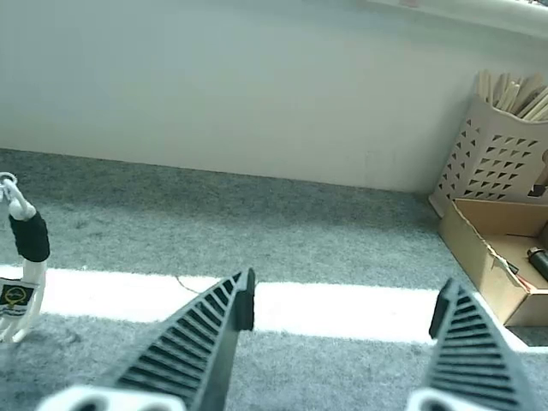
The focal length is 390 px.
- The open cardboard box at <497, 257> is how far from the camera (mm)?
- Depth: 399 millimeters.
- How much extra depth does pixel <427, 347> have over pixel <10, 386> (mm)?
- Pixel <427, 347> is 85 millimeters farther back.
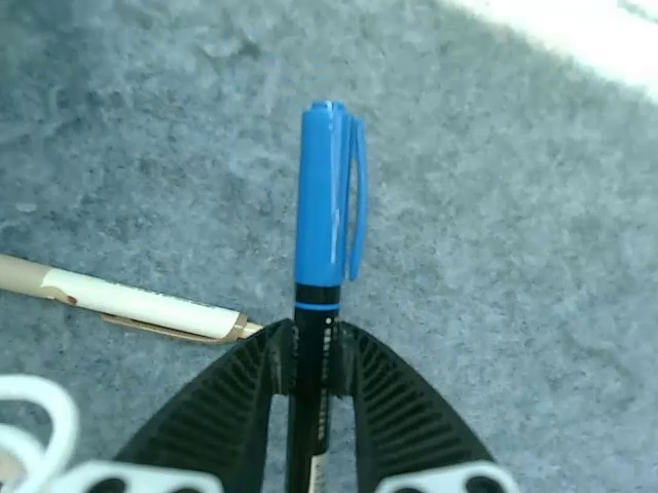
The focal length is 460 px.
- Pixel <10, 207> is how far from the camera (mm)?
- Depth: 157 millimeters.
- How much extra depth does the beige pen at <145, 309> have over the blue-capped pen at <327, 194> (mm)?
- The beige pen at <145, 309> is 48 millimeters farther back.
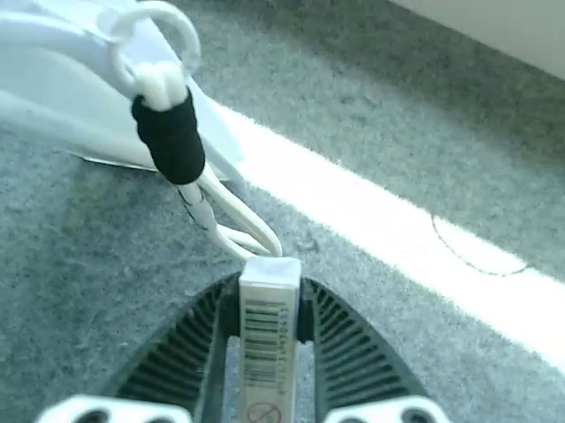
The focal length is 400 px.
- The slim barcoded stick at <266, 353> is how far from the camera (mm)?
- Depth: 122 millimeters.
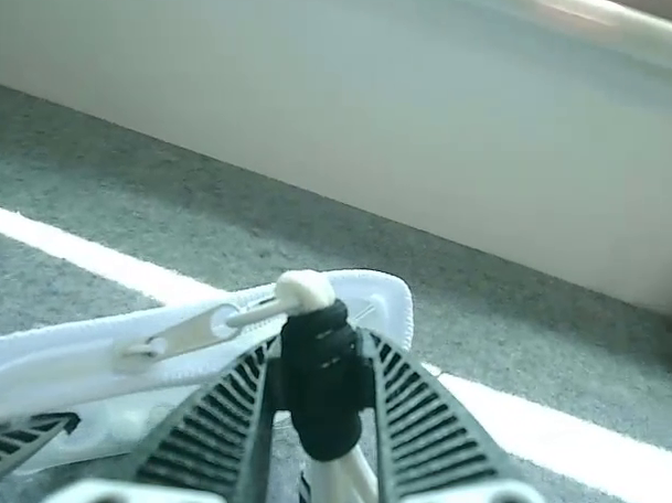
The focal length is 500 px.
- The white wall at <430, 116> is how far from the camera (mm)?
- Depth: 485 millimeters.
